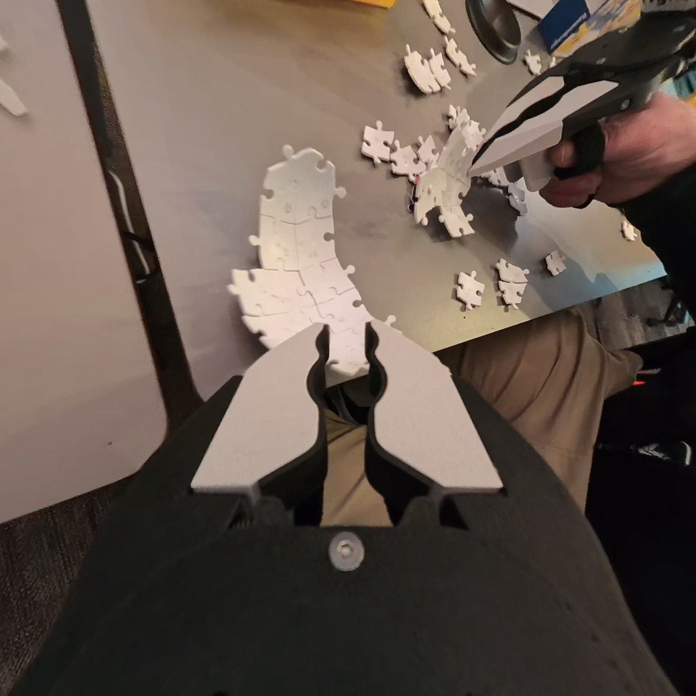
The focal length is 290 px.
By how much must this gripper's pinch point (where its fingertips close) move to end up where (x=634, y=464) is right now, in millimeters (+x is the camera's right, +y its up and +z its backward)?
(280, -124, -144)

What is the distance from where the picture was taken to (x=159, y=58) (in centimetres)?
17.1

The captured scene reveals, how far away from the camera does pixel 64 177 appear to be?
15.1 centimetres

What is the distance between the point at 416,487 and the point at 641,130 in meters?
0.323

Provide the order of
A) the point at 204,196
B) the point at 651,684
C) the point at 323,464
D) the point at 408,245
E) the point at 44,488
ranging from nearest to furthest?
the point at 651,684, the point at 323,464, the point at 44,488, the point at 204,196, the point at 408,245

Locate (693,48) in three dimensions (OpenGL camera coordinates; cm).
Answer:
(23.3, 20.3, -19.7)

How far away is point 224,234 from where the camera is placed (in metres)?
0.173

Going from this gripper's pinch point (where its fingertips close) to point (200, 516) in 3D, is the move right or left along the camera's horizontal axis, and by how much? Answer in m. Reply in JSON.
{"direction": "left", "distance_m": 0.029}

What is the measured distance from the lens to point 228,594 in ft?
0.145

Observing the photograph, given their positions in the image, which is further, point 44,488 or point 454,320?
point 454,320

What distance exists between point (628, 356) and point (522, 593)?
53.0cm

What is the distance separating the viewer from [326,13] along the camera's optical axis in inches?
9.28

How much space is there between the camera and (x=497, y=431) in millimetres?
75

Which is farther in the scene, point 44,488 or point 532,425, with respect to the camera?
point 532,425

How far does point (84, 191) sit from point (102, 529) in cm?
17.8

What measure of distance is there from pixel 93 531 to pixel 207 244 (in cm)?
79.4

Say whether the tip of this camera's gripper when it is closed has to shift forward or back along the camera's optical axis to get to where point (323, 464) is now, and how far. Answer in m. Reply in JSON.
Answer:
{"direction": "back", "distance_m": 0.066}

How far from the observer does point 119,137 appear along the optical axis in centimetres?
16.6

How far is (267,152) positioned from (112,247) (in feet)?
0.366

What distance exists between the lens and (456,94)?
302 millimetres

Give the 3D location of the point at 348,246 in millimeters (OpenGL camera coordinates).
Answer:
(0, 73, -212)

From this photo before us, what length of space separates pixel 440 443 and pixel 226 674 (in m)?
0.055

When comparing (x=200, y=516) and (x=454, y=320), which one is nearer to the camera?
(x=200, y=516)

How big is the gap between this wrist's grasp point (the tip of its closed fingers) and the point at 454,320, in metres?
0.141

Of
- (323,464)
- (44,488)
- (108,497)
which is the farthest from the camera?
(108,497)

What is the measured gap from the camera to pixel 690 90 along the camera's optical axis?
925 millimetres

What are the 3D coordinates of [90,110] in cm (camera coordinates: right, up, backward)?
(-14.6, 13.4, -16.5)
